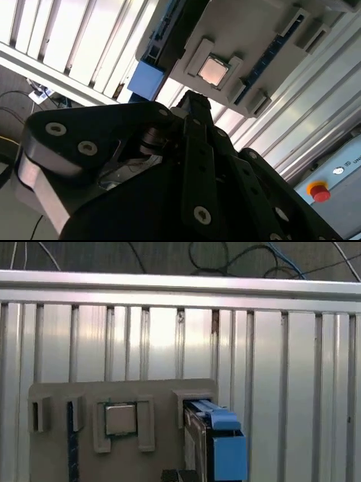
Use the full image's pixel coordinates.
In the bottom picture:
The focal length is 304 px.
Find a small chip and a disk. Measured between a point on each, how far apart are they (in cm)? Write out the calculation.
Small chip: at (120, 418), depth ~ 32.2 cm
Disk: at (197, 440), depth ~ 21.6 cm
Gap in the image plane ~ 6.8 cm
Depth gap = 32.2 - 21.6 = 10.6 cm
Total distance = sqrt(gap in the image plane**2 + depth gap**2) = sqrt(6.8**2 + 10.6**2) = 12.6 cm
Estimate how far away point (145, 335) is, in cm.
34.9
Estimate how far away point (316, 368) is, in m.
0.350
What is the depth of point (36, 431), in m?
0.312
